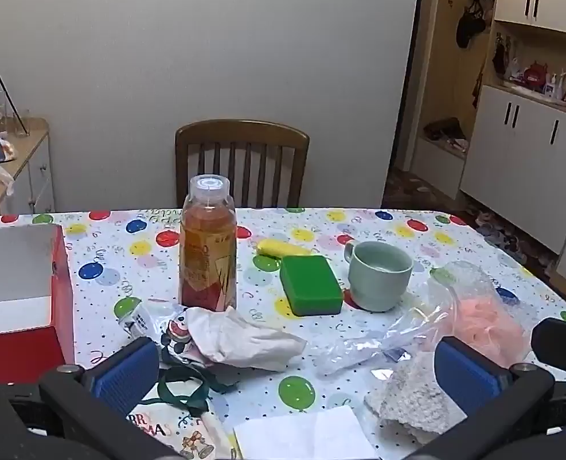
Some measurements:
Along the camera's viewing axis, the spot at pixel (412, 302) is 63 cm out.
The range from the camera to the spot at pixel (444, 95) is 329 cm.
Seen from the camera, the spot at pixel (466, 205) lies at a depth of 299 cm.
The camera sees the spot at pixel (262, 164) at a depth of 151 cm.
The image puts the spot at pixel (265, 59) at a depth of 138 cm.
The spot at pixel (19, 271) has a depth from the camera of 50 cm.
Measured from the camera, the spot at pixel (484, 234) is 260 cm away.
